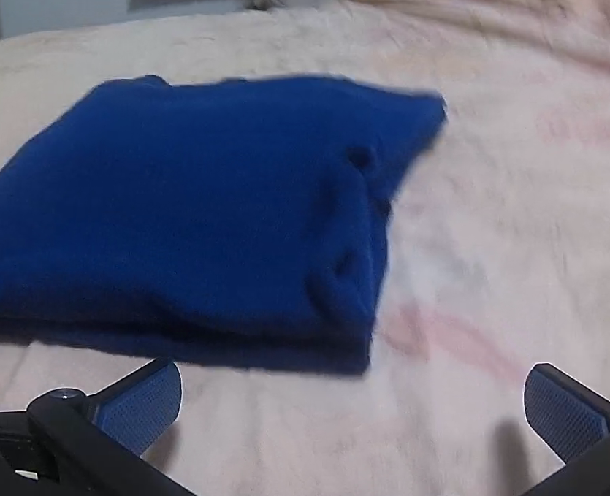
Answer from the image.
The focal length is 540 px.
Between pixel (234,361) and pixel (108,234), the one that comes first in depth is pixel (234,361).
Relative to the camera, pixel (372,435) sits at a depth of 155 mm.
The depth of pixel (386,50) is 502 mm.
Going straight from pixel (204,254) to pixel (157,455) covers 77 mm.
The photo places pixel (157,455) at a depth of 152 mm.
